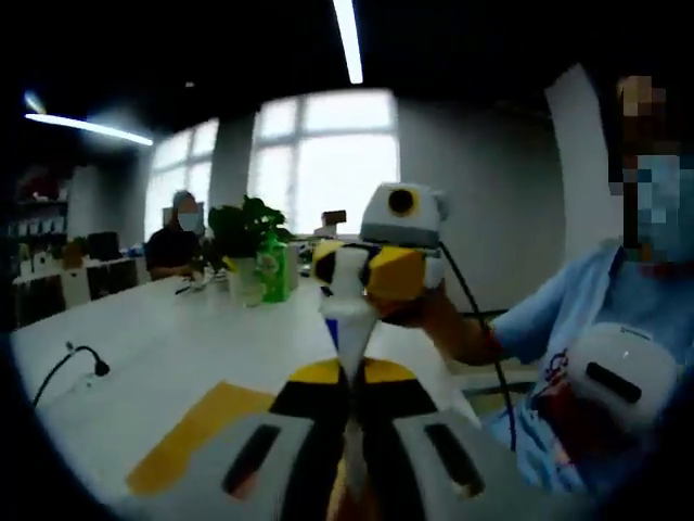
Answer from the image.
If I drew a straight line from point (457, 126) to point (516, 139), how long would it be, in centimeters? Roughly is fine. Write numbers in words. Eighty-six centimetres.
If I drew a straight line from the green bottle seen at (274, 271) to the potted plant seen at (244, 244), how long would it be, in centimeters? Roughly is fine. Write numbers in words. Twenty-three centimetres.
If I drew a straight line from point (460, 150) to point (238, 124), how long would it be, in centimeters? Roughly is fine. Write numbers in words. Two hundred eighty-two centimetres.
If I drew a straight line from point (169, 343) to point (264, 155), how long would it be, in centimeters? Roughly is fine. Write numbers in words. Two hundred sixty-four centimetres.
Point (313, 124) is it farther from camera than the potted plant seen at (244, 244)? Yes.
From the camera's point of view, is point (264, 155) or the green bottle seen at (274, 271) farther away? Point (264, 155).
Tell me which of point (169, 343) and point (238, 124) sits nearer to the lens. Point (169, 343).
